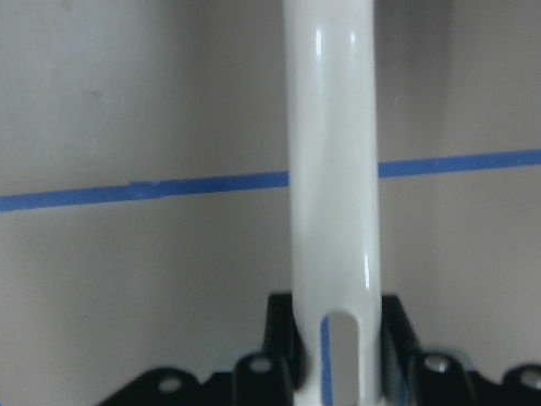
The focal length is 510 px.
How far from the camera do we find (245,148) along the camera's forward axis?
11.05 inches

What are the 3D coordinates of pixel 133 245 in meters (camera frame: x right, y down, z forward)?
(-0.083, 0.026, 0.313)

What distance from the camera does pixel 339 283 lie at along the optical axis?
138mm

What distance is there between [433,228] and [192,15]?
18.2cm

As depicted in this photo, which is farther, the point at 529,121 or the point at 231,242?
the point at 231,242

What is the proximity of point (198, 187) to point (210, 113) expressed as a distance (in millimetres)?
45

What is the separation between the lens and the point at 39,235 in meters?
0.310

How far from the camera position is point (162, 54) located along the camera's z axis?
0.256 meters

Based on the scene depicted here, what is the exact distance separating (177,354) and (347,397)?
22.0cm

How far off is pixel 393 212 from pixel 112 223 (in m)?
0.166

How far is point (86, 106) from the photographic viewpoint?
270mm

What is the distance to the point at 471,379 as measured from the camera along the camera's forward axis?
104 mm

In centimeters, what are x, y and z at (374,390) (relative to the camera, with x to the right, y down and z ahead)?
(2.9, 5.2, 14.1)

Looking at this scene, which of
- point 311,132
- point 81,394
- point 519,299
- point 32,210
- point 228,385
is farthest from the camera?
point 81,394

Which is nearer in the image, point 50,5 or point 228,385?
point 228,385

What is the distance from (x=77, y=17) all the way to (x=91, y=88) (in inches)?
1.36

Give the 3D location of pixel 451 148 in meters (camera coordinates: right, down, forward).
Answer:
(0.101, -0.030, 0.279)

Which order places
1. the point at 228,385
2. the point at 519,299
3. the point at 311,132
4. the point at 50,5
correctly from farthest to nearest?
the point at 519,299
the point at 50,5
the point at 311,132
the point at 228,385

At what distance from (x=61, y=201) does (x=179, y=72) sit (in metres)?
0.105

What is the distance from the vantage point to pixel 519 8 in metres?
0.242

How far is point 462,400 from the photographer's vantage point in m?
0.095

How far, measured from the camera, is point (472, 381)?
4.07 inches
